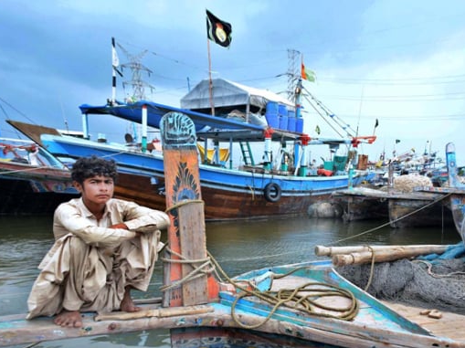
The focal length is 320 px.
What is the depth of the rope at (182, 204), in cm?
250.4
